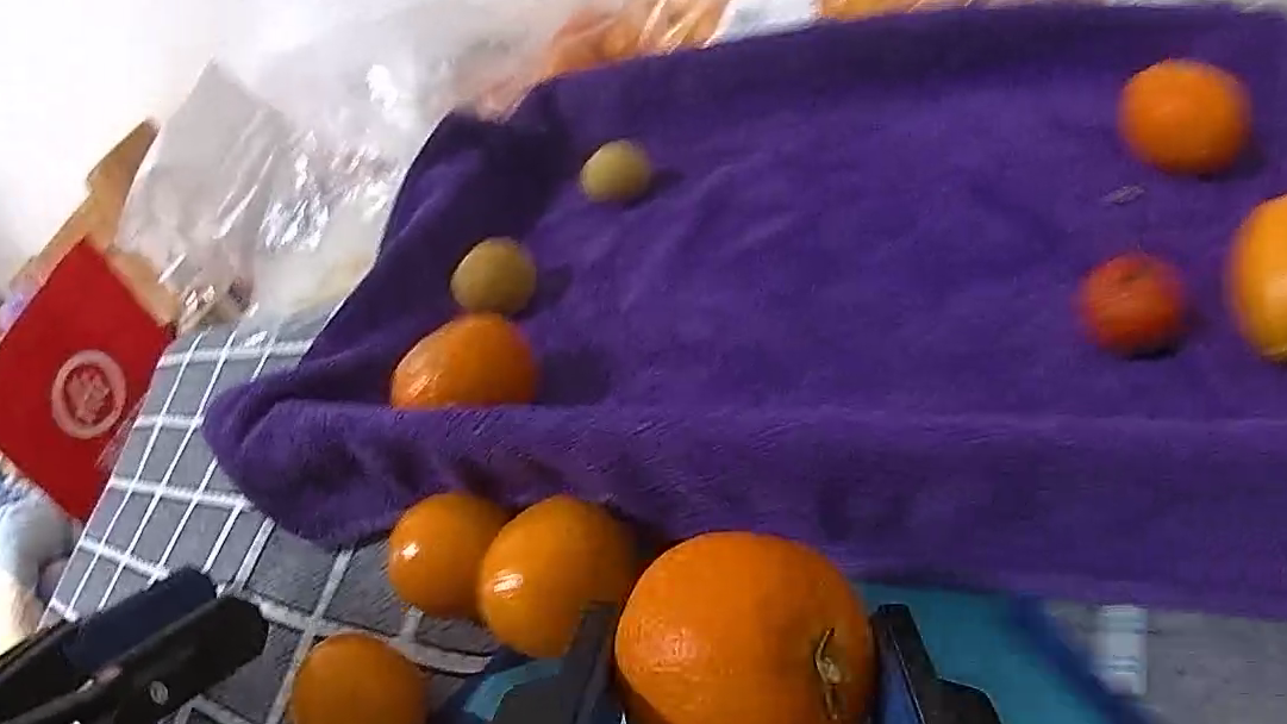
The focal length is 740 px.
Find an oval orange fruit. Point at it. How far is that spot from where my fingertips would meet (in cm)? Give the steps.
Where the fingertips would meet: at (752, 639), depth ≈ 12.9 cm
Oval orange fruit: at (742, 644), depth ≈ 9.3 cm
Forward = object depth − fingertip depth = 9.3 − 12.9 = -3.6 cm
Right of the fingertips ≈ -0.2 cm
Down from the fingertips ≈ -0.9 cm
Straight-line distance = √(forward² + right² + down²) = √((-3.6)² + (-0.2)² + (-0.9)²) = 3.7 cm
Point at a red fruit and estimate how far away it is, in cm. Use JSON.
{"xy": [1132, 306], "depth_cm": 14.1}
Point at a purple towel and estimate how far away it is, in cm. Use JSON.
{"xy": [828, 338], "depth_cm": 18.6}
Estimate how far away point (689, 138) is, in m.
0.284
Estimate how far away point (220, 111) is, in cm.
42.4
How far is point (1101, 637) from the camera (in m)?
0.121
